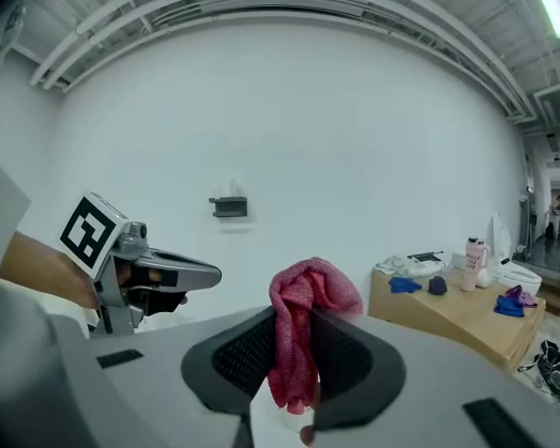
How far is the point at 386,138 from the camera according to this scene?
30.75 inches

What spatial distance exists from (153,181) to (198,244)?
443mm

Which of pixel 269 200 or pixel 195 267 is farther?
pixel 269 200

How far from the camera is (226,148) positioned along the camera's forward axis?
0.78 metres

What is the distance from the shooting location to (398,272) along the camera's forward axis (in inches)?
28.61

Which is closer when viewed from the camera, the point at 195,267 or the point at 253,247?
the point at 195,267

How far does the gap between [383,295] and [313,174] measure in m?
0.75

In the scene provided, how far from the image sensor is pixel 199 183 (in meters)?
0.79

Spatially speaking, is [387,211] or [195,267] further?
[387,211]

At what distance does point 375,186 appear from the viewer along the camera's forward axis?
31.72 inches

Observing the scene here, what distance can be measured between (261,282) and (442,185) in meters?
1.36

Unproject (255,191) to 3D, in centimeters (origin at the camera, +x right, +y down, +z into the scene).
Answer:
(-12.4, -16.0, 80.2)

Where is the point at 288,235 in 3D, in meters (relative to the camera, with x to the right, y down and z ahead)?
(0.043, 0.060, 0.824)

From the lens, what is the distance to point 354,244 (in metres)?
0.83

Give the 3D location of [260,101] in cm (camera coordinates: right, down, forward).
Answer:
(-11.5, -66.1, 75.9)

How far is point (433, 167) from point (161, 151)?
168.5 cm

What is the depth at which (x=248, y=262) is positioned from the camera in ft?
2.73

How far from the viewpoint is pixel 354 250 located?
0.84 meters

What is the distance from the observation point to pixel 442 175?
31.04 inches

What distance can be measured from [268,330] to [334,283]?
0.05 m

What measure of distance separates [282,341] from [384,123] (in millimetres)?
1155
